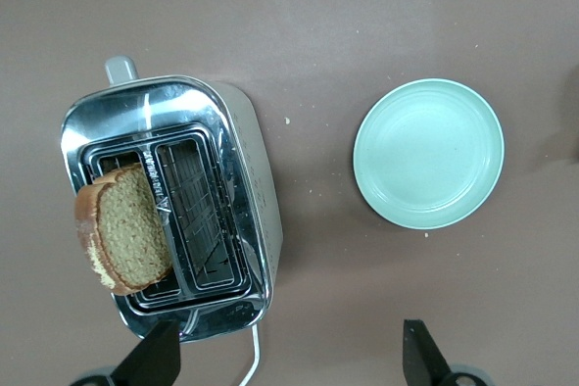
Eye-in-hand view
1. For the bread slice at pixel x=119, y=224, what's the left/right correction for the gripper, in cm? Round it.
left: 15 centimeters
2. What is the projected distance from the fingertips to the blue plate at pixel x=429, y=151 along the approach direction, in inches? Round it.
14 inches
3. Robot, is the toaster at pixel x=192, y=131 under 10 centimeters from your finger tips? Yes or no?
no
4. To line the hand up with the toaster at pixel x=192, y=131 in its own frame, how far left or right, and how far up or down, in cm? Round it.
left: 10 centimeters, up: 9 centimeters
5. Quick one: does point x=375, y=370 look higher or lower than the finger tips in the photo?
lower
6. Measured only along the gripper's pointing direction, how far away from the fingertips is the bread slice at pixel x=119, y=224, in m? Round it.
0.15 meters
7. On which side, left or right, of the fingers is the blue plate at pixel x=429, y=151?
right
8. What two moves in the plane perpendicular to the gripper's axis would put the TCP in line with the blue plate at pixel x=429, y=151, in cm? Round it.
right: 16 centimeters, up: 8 centimeters
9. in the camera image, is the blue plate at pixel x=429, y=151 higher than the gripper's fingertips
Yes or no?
yes
